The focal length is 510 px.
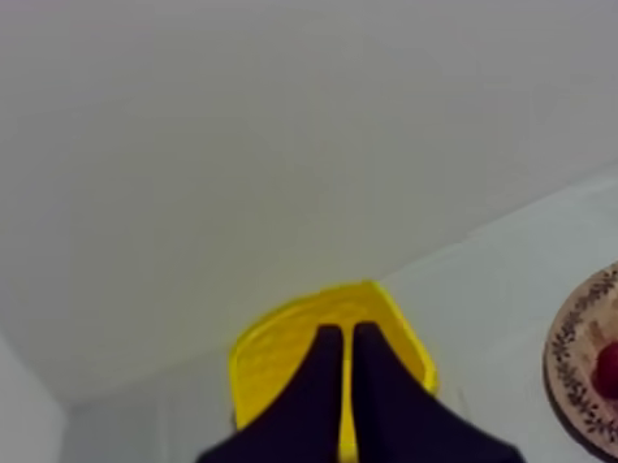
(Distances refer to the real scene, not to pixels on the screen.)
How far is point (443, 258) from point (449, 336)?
16.3 cm

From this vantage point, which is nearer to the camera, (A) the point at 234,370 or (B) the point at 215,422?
(A) the point at 234,370

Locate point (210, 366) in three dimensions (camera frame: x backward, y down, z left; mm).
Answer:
(-712, 197, 146)

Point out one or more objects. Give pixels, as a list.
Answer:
- yellow basket (293, 358)

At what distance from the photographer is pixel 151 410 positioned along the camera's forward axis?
675mm

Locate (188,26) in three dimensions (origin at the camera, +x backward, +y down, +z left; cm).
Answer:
(-56.1, -24.7, 14.9)

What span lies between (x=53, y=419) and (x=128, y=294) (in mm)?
260

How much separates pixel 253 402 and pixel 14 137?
1.448ft

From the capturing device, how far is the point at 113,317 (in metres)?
0.685

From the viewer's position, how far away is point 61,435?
68.6 cm

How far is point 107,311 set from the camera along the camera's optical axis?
2.230ft

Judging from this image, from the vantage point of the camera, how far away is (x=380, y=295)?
0.538 meters

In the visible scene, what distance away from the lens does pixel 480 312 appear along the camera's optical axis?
619mm

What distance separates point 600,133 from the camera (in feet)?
2.443

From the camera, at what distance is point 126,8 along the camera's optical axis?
21.07 inches

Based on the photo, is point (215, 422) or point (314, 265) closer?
point (215, 422)

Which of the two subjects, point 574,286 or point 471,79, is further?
point 471,79

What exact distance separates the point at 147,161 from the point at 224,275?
19.2cm
